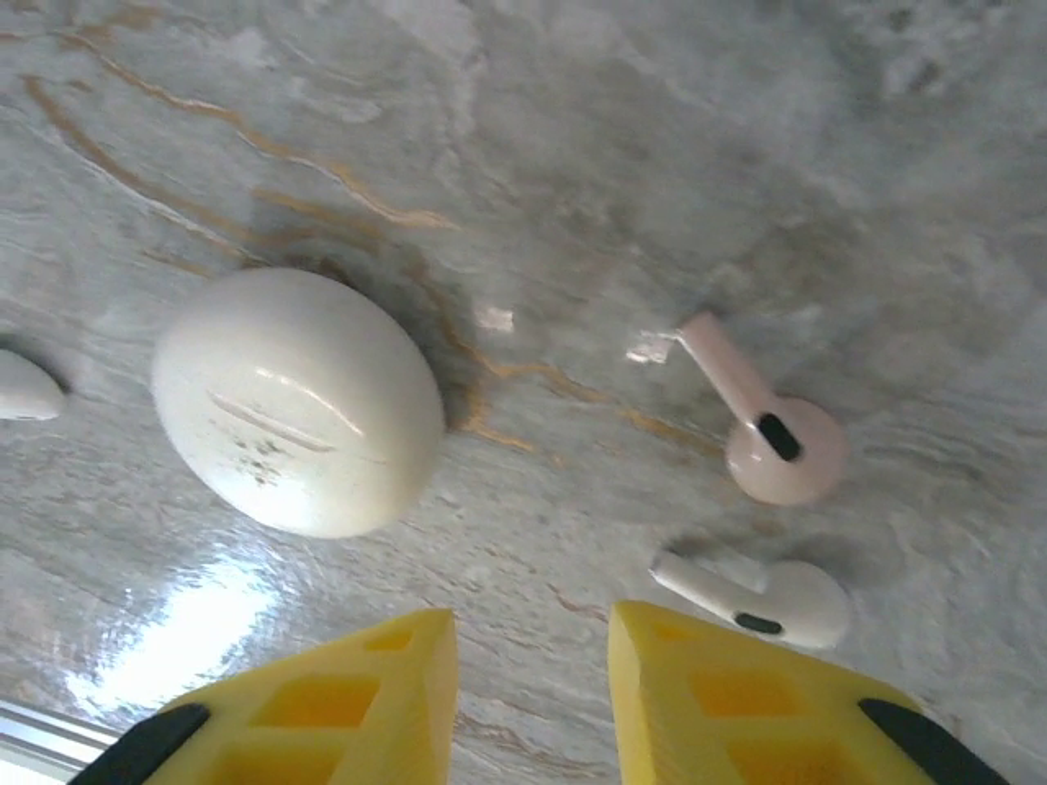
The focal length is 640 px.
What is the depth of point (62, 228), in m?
0.114
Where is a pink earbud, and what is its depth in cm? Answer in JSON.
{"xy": [771, 434], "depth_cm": 9.7}
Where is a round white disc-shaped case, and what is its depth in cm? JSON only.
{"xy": [298, 399], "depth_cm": 9.3}
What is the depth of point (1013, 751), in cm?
12.5
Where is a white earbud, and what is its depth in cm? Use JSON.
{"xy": [761, 604], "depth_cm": 10.7}
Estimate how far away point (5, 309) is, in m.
0.130
